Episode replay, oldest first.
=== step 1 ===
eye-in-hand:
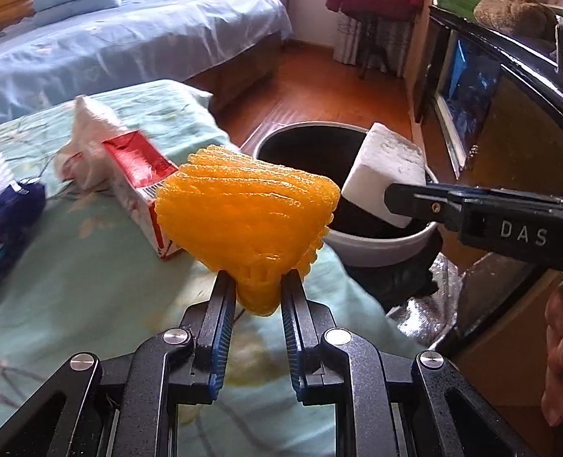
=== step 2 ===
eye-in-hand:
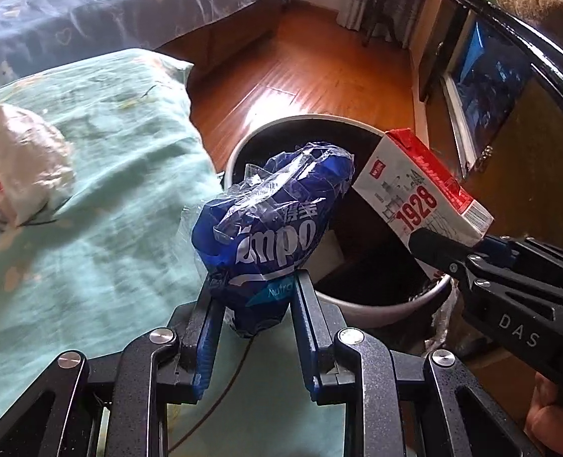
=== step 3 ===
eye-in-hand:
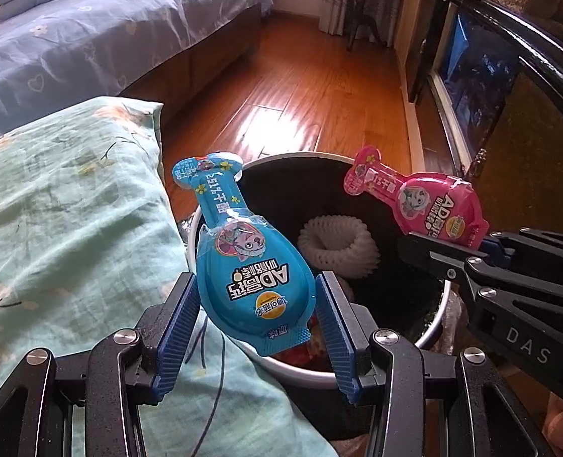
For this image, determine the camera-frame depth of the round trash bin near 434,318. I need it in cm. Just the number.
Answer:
18.9
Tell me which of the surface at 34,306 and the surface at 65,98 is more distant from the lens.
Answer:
surface at 65,98
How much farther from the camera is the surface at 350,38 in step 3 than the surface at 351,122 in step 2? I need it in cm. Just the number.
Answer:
146.5
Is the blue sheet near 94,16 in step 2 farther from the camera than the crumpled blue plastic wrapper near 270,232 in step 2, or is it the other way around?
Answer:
blue sheet
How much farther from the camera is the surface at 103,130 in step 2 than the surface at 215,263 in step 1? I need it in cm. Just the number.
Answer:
8.7
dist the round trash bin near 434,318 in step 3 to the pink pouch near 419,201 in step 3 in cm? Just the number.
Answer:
8.6
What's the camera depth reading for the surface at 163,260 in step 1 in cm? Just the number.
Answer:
18.3
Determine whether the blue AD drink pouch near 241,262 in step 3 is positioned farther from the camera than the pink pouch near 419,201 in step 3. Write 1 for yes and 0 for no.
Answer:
0
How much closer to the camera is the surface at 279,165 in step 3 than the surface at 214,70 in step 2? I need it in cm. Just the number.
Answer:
90.2
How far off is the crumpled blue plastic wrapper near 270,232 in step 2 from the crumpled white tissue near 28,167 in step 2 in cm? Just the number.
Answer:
14.0
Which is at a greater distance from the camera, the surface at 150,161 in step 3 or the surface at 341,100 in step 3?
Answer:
surface at 341,100 in step 3
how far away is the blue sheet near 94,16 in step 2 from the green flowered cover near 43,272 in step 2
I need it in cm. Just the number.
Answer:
58.9
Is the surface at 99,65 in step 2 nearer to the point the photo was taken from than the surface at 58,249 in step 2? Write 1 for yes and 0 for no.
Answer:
0
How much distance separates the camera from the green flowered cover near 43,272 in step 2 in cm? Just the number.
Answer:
13.4
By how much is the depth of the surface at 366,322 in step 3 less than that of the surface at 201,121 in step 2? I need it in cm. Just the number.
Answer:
88.1
